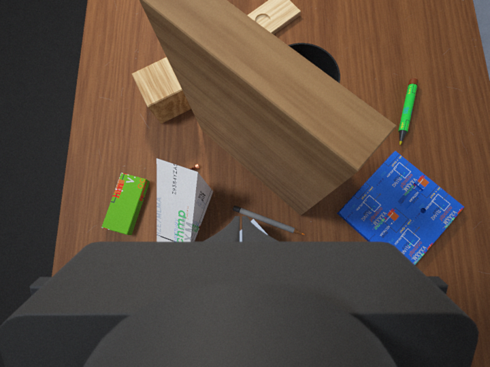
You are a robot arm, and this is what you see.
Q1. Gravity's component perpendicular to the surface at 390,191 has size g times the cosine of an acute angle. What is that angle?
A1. 0 deg

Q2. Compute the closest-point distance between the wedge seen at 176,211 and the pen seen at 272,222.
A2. 3.2 centimeters

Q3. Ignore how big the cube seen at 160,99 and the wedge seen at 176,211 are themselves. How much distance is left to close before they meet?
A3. 8.8 centimeters

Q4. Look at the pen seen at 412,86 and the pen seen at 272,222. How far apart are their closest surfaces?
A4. 17.0 centimeters

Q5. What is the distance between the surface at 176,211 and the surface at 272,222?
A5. 11.7 centimeters

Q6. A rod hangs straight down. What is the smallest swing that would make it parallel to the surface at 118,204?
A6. 90 deg

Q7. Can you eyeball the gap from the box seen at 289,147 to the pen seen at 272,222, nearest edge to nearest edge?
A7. 1.7 centimeters

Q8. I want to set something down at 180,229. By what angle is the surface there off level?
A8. 49 deg

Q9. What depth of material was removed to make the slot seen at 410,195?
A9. 0.3 centimeters

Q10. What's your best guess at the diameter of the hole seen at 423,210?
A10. 0.7 centimeters

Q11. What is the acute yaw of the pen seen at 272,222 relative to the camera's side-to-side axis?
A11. 21 deg

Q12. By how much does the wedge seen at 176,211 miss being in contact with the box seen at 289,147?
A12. 5.1 centimeters

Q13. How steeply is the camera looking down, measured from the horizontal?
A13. 77 deg

